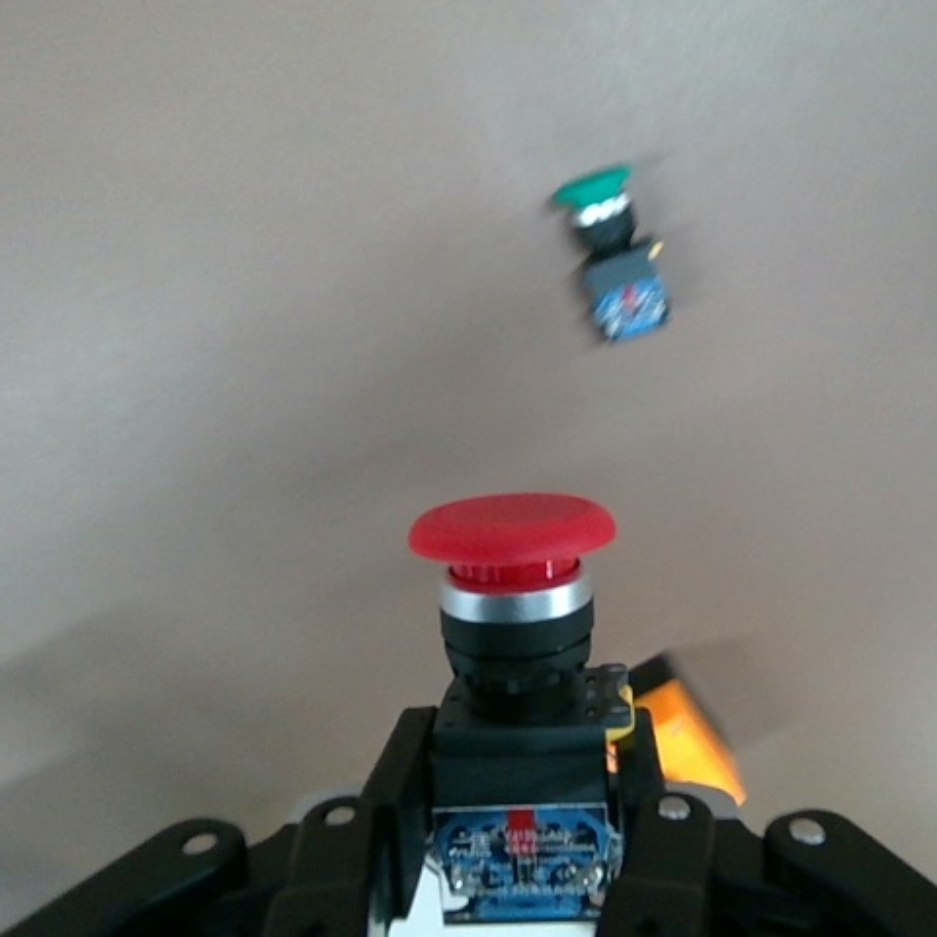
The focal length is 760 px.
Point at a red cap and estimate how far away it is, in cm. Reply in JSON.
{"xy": [498, 541], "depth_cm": 14.2}
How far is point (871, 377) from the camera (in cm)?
41.1
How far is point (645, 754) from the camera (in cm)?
13.7
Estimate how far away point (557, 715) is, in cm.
14.2
